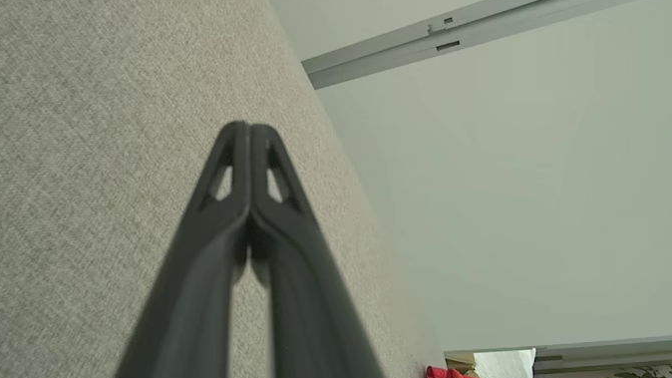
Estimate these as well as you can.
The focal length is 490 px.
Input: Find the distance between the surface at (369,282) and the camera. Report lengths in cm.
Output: ~45.4 cm.
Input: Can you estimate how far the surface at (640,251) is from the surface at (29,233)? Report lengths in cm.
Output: ~104.7 cm.
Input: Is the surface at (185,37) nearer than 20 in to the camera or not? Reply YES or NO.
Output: YES.
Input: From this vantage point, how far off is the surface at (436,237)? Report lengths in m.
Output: ~1.001 m.
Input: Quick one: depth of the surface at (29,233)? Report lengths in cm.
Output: ~14.3 cm.
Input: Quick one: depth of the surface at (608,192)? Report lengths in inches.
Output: ~35.5 in.
